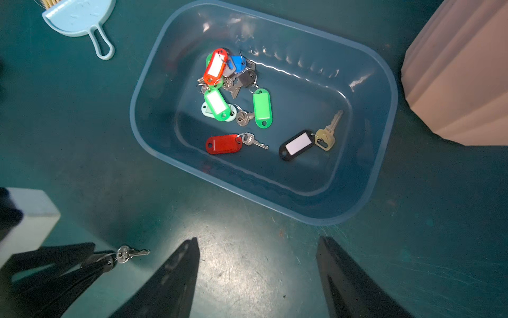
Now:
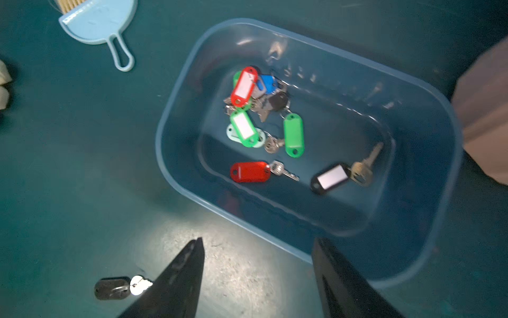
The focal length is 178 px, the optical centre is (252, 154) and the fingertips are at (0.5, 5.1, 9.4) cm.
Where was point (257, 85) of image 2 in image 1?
[228, 65]
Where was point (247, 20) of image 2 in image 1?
[211, 1]
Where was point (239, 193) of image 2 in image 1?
[214, 163]
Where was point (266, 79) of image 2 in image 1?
[236, 59]
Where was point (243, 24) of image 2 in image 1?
[207, 5]
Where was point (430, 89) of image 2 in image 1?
[372, 54]
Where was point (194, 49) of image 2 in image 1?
[162, 31]
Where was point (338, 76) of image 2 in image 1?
[300, 51]
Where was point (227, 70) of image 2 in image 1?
[200, 52]
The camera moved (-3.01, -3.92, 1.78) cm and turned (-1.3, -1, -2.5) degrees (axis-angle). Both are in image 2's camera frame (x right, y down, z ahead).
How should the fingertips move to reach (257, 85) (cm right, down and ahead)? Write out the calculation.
In image 1: (228, 65)
Lens distortion: small, but non-square pixels can throw off triangulation
Depth ≈ 22.2 cm
Right of the camera ≈ 0.6 cm
Down from the camera ≈ -7.9 cm
From the fingertips = (right, down, depth) − fingertips = (0.6, -7.9, 22.2) − (0.5, 5.1, 9.4) = (0.1, -13.0, 12.8) cm
Would the fingertips close on that exact spot? no
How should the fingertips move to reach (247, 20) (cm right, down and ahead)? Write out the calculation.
In image 1: (211, 1)
Lens distortion: small
Without the rotation = (211, 1) rotated by (1.3, 1, 2.5) degrees = (220, -7)
Disparity in x = 220 − 247 = -27 px
Pixels from centre = 220 − 252 = -32 px
Depth = (focal length × move right − pixels from centre × move ahead) / disparity = (178 × (-3.01) − (-32) × 1.78) / (-27) = (-535.78 − (-56.96)) / (-27) = -478.82 / (-27) = 17.7 cm
Right of the camera ≈ -0.5 cm
Down from the camera ≈ -12.4 cm
From the fingertips = (right, down, depth) − fingertips = (-0.5, -12.4, 17.7) − (0.5, 5.1, 9.4) = (-1.0, -17.5, 8.3) cm
Would the fingertips close on that exact spot? no
